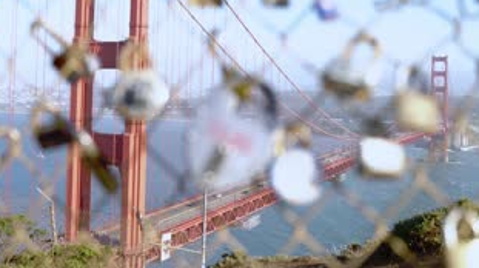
### Checking: how far is the gold padlock located at (66, 54) from the spot at pixel (342, 88) in millimeters? No need to be exact. Return JSON.
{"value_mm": 278}

### Need depth of the gold padlock located at (66, 54) from the camera. Report lengths in millimeters. No need to be exact. Return JSON.
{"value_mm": 886}

### From this vantage point, how far off is the spot at pixel (375, 162) in millimeters? No need to be exact. Return JSON.
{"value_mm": 791}

### I want to know how far the spot at pixel (196, 142) is from the spot at pixel (239, 91). Report lengths in millimeters. No need to be exact. Return JSON.
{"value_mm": 62}

### Give the depth of the spot at pixel (342, 88) relative to the camera. Report lengths in millimeters. No need to be exact. Return JSON.
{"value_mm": 813}

